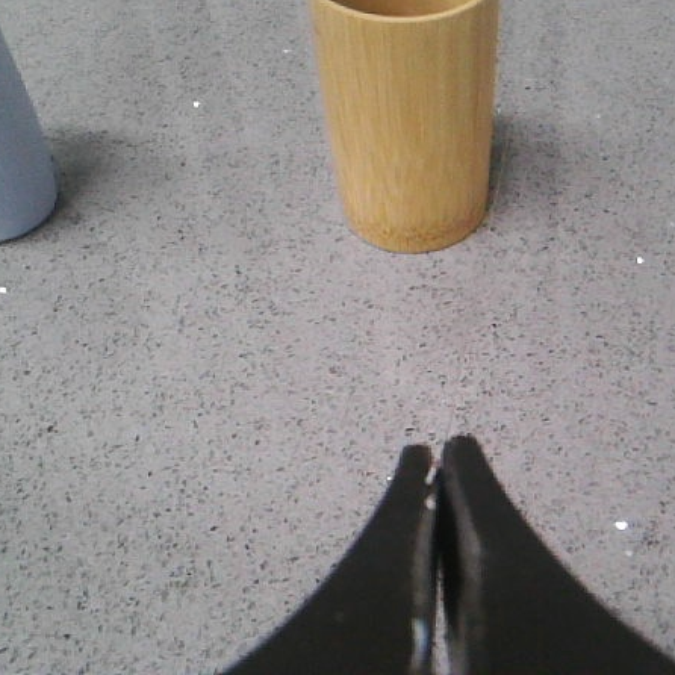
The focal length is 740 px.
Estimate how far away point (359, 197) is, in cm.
35.6
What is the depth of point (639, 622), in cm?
26.5
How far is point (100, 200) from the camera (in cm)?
40.1
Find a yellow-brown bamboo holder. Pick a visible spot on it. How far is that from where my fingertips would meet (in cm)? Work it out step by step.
Where the fingertips would meet: pixel (454, 498), depth ≈ 11.7 cm
Yellow-brown bamboo holder: pixel (385, 123), depth ≈ 31.3 cm
Ahead = object depth − fingertip depth = 31.3 − 11.7 = 19.6 cm
Right of the fingertips ≈ -2.4 cm
Down from the fingertips ≈ -10.4 cm
Straight-line distance = √(ahead² + right² + down²) = √(19.6² + (-2.4)² + (-10.4)²) = 22.3 cm
